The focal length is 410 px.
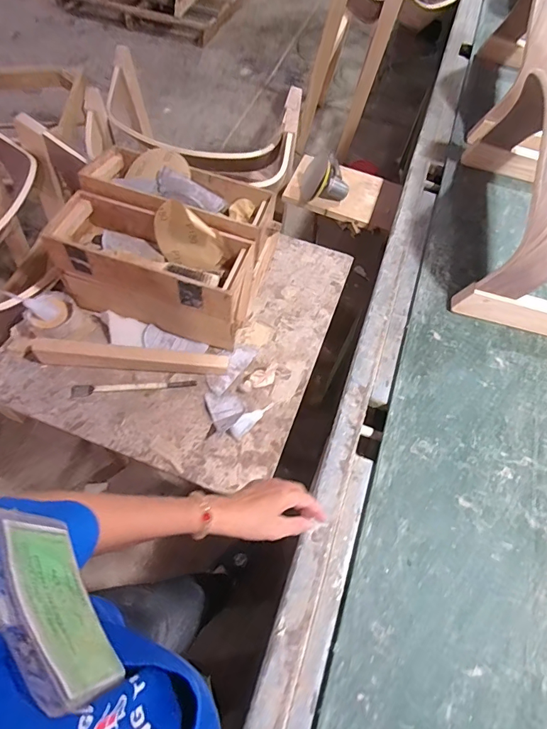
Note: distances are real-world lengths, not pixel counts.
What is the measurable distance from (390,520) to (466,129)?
3.445 feet

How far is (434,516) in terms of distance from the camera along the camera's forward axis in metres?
0.625

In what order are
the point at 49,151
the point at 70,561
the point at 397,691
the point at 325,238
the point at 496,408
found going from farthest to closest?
the point at 325,238, the point at 49,151, the point at 496,408, the point at 397,691, the point at 70,561

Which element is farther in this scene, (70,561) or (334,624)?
(334,624)

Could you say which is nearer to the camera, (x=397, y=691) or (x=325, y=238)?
(x=397, y=691)

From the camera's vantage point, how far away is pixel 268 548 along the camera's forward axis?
112.0 centimetres

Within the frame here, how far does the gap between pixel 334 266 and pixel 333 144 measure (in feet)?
4.896

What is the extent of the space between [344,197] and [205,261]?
1.844ft

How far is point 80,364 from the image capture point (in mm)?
698

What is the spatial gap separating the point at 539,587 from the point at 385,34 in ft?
5.945

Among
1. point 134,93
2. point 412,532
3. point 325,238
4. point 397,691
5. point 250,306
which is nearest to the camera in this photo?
point 397,691

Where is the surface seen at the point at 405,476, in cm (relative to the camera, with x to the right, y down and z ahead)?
(20.7, 17.6, 65.0)

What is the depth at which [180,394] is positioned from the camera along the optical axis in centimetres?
71.3

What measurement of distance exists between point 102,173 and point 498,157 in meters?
0.895

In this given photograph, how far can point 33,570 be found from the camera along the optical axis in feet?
0.692

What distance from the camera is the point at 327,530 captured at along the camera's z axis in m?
0.607

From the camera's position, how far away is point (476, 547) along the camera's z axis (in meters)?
0.608

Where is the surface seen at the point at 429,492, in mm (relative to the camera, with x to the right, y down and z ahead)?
(242, 198, 641)

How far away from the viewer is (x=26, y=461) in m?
1.263

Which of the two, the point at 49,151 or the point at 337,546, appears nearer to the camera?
the point at 337,546

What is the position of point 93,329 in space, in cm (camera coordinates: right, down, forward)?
(-33.2, -6.5, 76.4)

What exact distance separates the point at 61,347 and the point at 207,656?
82.9 cm

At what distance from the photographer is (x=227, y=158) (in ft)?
3.531
